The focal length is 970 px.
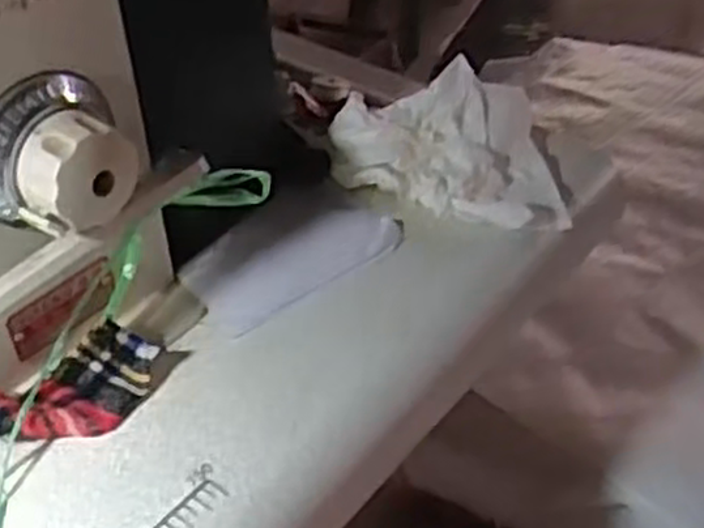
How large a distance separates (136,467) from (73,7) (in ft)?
0.599

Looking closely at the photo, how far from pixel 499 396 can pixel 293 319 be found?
254 millimetres

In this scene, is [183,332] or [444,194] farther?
[444,194]

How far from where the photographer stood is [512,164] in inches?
20.79

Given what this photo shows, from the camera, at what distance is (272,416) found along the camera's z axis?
412mm

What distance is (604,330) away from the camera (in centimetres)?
67.6

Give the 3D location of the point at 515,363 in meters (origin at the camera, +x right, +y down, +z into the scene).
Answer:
(0.112, 0.069, 0.665)

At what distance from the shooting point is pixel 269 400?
41.8 cm

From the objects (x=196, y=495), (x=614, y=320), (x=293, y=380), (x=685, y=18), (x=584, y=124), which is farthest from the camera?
(x=685, y=18)

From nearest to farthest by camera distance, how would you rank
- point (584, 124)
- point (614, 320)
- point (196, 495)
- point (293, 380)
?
point (196, 495)
point (293, 380)
point (614, 320)
point (584, 124)

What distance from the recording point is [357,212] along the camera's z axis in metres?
0.506

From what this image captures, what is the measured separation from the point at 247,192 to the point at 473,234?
0.392ft

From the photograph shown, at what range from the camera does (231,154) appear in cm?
48.6

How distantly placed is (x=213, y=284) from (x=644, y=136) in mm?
523

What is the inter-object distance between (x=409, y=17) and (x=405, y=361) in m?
1.517

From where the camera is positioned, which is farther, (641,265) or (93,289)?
(641,265)

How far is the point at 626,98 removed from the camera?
0.918 metres

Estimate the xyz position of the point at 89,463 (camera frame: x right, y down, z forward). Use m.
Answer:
(-0.107, 0.081, 0.398)

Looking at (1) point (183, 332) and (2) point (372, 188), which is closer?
(1) point (183, 332)

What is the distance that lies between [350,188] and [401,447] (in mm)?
150

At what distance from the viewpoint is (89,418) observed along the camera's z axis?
0.406 metres

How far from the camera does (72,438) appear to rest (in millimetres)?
406

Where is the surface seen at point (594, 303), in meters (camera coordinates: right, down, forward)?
(0.172, 0.028, 0.684)
